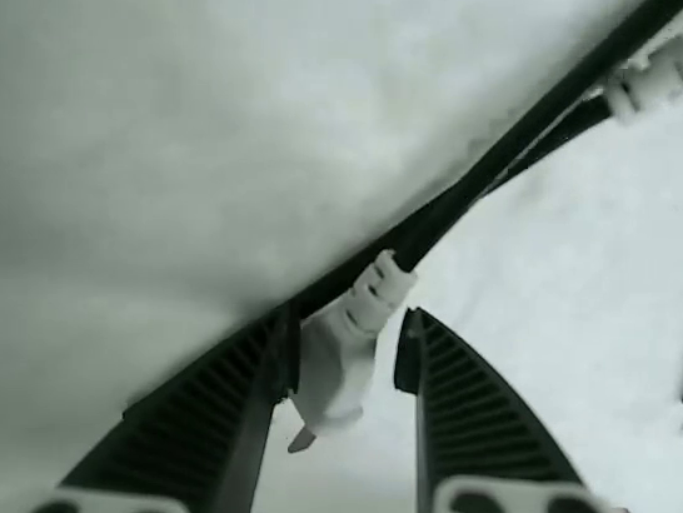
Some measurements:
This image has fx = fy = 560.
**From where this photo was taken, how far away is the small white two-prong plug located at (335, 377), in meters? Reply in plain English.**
The distance between the lens and the small white two-prong plug located at (335, 377) is 0.128 meters.

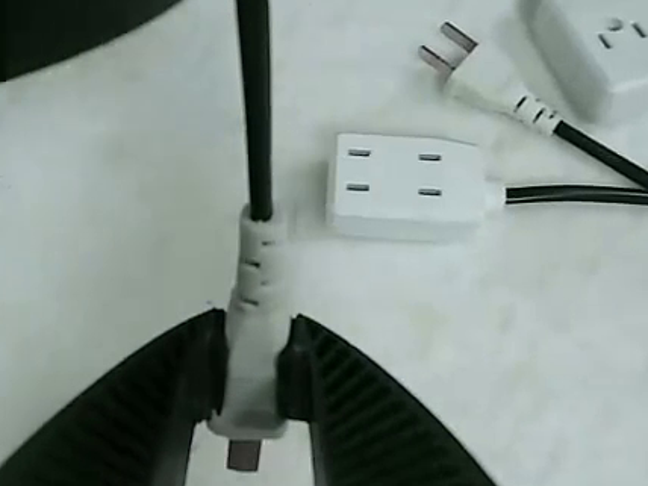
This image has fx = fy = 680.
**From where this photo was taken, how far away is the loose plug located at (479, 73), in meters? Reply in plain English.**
The distance between the lens and the loose plug located at (479, 73) is 0.245 meters.

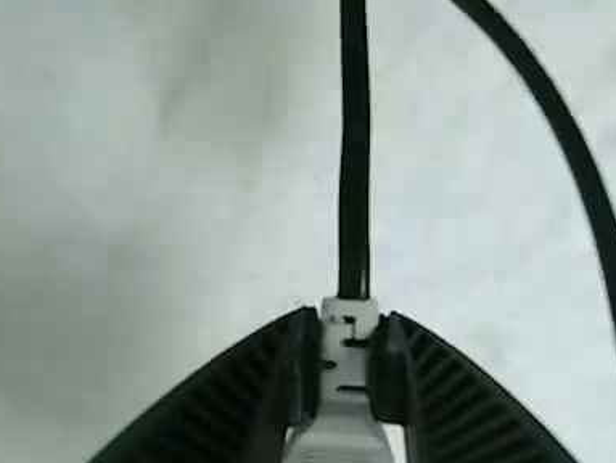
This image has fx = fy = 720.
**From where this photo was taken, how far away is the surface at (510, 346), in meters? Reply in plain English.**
The distance between the lens and the surface at (510, 346) is 0.188 meters.

